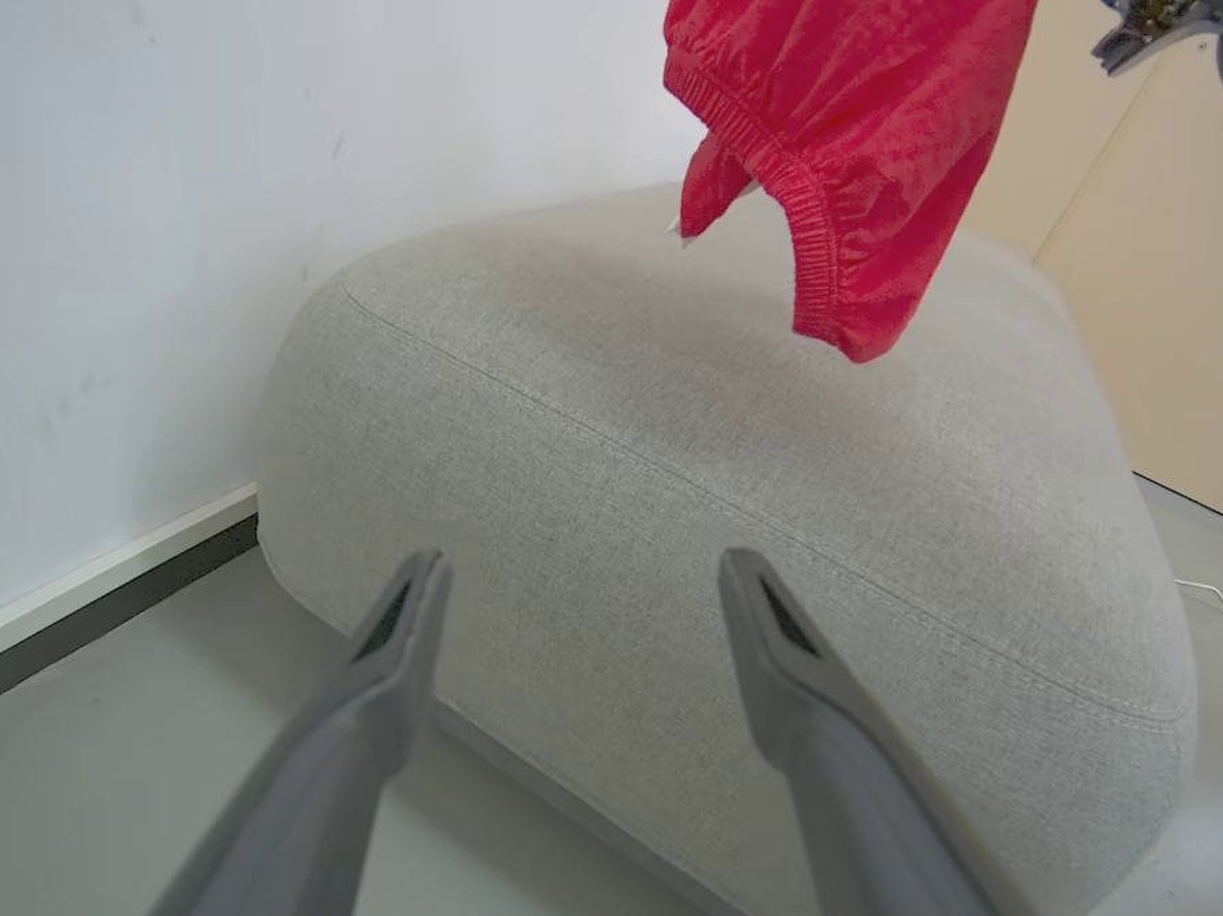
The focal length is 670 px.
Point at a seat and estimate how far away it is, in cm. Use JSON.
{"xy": [716, 516], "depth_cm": 31.4}
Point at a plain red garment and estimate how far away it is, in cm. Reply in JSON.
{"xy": [851, 151], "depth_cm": 25.2}
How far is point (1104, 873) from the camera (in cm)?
28.9
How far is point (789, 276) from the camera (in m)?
0.466
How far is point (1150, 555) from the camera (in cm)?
34.9
